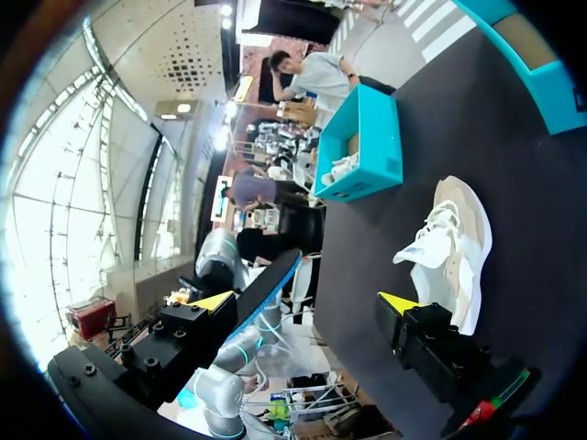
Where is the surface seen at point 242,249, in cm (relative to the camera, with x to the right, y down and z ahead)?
(-74.9, 28.6, 217.3)

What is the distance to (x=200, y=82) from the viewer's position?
14.442 ft

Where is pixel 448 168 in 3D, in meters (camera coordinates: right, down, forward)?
(0.297, -0.119, 0.310)

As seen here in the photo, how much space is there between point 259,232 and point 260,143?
11.276 ft

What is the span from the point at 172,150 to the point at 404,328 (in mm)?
7400

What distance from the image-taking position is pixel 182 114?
15.627 feet

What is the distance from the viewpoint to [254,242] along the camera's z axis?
219.3cm

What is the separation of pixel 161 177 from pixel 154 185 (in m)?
0.40

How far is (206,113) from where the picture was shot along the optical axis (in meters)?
5.09

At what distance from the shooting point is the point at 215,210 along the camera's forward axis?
20.730ft

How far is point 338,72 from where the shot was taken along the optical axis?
1.24m

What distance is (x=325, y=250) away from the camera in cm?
96.5

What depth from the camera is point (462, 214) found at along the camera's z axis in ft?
0.74

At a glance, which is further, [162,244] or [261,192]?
[162,244]

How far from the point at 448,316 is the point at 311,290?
1593 mm

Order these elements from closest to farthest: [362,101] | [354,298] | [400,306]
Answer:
[400,306] → [362,101] → [354,298]

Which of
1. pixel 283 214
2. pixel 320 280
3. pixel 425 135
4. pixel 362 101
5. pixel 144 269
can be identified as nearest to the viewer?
pixel 425 135

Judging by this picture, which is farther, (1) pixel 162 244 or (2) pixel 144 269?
(1) pixel 162 244

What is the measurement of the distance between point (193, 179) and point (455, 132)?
7.05 meters

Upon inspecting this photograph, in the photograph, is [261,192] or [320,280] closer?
[320,280]

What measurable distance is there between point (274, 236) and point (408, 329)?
7.141 feet

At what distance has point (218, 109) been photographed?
5167 millimetres

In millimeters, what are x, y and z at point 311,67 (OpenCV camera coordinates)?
(42, -1330, 1222)
